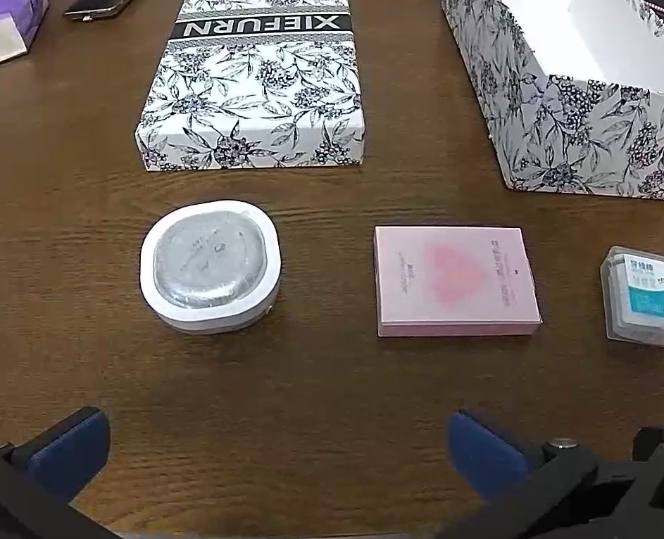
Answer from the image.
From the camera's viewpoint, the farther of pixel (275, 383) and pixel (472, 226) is pixel (472, 226).
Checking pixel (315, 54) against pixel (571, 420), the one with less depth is pixel (571, 420).
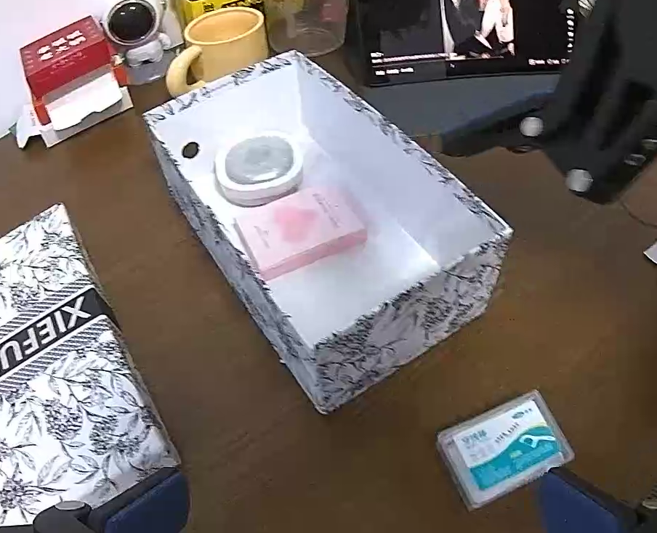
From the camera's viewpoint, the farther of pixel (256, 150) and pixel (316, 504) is pixel (256, 150).
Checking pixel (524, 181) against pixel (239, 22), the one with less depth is pixel (524, 181).
